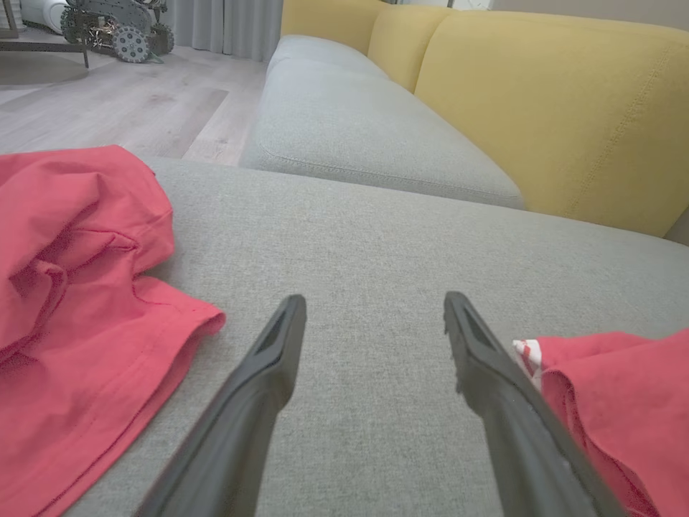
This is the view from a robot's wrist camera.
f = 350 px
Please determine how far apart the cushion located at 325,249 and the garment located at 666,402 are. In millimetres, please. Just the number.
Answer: 246
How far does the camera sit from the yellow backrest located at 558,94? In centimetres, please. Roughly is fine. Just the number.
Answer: 71
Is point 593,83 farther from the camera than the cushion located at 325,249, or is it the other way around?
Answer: point 593,83
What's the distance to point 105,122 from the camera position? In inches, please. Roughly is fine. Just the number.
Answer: 56
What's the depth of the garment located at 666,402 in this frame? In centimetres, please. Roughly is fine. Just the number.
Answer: 17
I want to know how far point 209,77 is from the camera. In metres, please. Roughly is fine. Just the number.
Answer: 2.40
